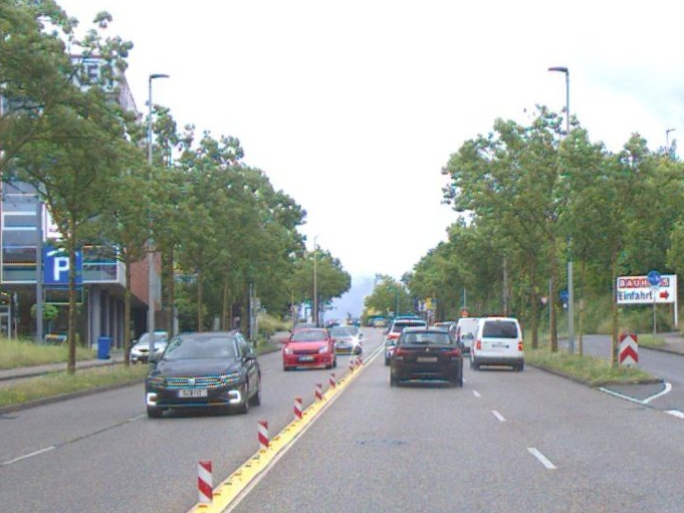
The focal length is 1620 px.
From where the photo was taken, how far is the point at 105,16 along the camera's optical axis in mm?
36674

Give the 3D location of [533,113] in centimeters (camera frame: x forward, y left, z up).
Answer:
(6503, -772, 544)

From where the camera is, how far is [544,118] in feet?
213

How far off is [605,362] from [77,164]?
15556 millimetres

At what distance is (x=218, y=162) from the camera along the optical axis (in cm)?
6441

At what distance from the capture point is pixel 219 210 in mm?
62932

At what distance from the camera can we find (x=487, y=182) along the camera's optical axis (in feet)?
207

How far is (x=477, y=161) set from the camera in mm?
64254

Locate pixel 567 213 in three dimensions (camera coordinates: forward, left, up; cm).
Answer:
(5286, -739, 136)

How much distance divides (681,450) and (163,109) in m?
46.2

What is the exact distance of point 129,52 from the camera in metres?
37.0

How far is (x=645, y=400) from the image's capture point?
3391 centimetres

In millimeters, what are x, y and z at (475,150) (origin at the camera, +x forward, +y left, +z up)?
(63530, -5245, 3971)

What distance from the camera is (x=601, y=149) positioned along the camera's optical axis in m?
54.6
